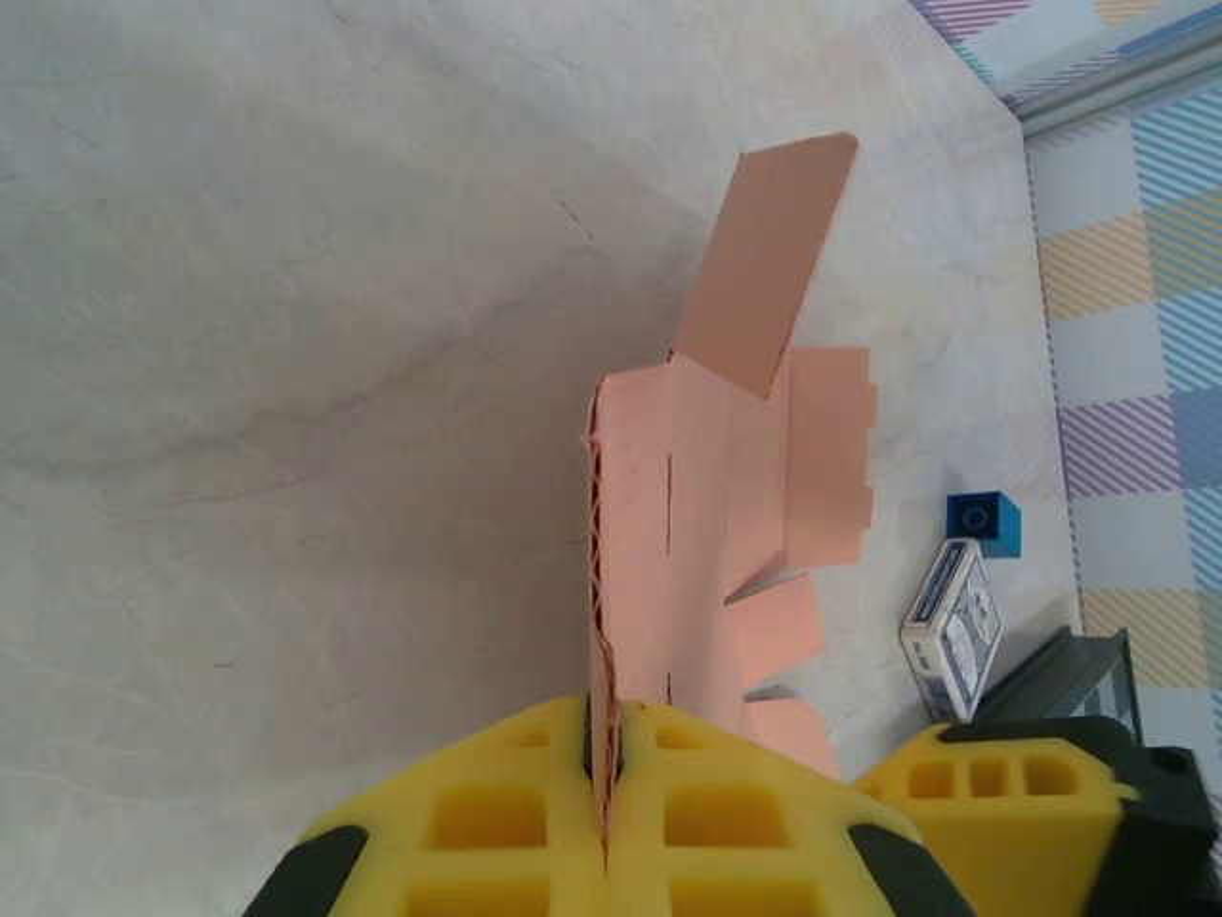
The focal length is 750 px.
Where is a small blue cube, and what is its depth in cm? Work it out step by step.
Location: (984, 522)
Opposite edges: (946, 525), (1020, 525)
Span in the image = 1020 - 946 = 74 px
Actual span: about 4.5 cm
Distance = focal length * actual span / span in the image = 750 * 4.5 / 74 = 45.6 cm
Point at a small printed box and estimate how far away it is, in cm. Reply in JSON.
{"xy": [955, 621], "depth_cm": 41.3}
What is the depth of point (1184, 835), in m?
0.142
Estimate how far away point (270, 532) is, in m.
0.181
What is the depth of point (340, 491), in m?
0.194
